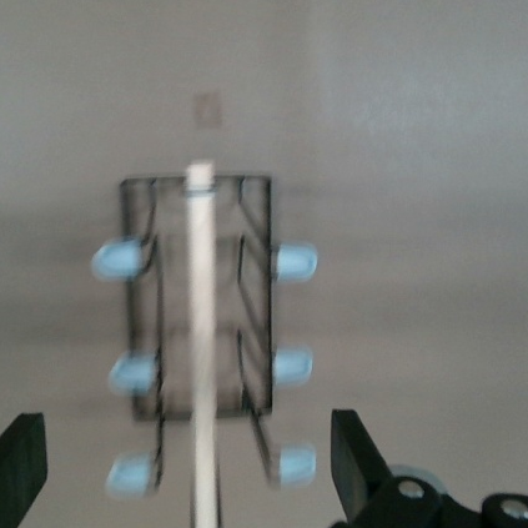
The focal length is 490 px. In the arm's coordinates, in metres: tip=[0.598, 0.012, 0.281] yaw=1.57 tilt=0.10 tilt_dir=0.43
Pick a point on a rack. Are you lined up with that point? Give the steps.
Rack: at (197, 293)
Where the gripper would land: (194, 312)
Offset right in the picture ≈ 0.003 m
Offset up in the picture ≈ 0.011 m
Picture right, in the arm's axes = (cos(yaw), sin(yaw)) = (cos(1.57), sin(1.57)) = (0.001, 1.000)
Picture up, in the arm's axes = (-sin(yaw), cos(yaw)) = (-1.000, 0.001)
Move = offset right × picture right + offset up × picture up = 0.003 × (0.001, 1.000) + 0.011 × (-1.000, 0.001) = (-0.011, 0.003) m
Target = tip + move = (0.598, 0.012) + (-0.011, 0.003) = (0.587, 0.015) m
Distance to move = √((-0.011)² + 0.003²) = 0.011 m
Lined up (within 0.02 m)? 0.011 < 0.02, so yes
